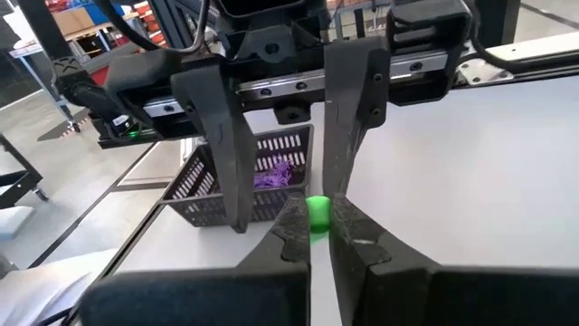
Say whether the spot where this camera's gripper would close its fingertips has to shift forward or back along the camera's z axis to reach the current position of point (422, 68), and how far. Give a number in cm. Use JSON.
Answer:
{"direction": "forward", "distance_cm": 3.9}

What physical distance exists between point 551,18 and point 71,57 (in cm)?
352.5

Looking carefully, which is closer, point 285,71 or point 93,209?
point 285,71

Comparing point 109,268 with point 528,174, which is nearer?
point 528,174

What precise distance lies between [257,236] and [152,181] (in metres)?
2.054

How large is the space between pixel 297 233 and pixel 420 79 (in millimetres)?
134

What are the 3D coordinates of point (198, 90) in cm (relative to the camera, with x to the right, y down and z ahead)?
(-4.5, -3.5, 14.6)

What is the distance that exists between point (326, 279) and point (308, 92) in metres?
0.151

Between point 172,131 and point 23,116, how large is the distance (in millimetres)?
4732

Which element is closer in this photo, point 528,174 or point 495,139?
point 528,174

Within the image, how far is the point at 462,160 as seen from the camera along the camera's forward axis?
11.92 inches

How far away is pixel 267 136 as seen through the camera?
0.343 meters

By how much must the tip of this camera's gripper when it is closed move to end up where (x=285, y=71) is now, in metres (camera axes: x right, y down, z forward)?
(-0.013, -0.067, 0.049)

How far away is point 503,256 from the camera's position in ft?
0.698

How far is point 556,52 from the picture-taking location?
42.5 centimetres

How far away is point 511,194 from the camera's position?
254mm

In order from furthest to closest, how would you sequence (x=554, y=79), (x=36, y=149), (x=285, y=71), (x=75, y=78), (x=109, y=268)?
(x=36, y=149) → (x=75, y=78) → (x=554, y=79) → (x=109, y=268) → (x=285, y=71)

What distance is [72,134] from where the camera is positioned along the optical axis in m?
3.365

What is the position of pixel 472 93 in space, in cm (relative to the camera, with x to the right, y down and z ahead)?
(25.3, -9.2, 40.4)

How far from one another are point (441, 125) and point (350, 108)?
10.86 inches

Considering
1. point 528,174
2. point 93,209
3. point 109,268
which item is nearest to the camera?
point 528,174

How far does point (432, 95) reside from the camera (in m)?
0.168

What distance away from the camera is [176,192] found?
0.993 ft

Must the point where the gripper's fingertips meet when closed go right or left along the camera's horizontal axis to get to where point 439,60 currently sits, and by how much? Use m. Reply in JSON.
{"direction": "right", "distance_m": 0.064}

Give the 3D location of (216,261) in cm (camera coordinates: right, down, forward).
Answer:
(-6.9, 9.5, 27.9)

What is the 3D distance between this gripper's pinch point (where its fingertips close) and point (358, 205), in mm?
192

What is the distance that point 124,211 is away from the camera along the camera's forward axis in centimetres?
187.8
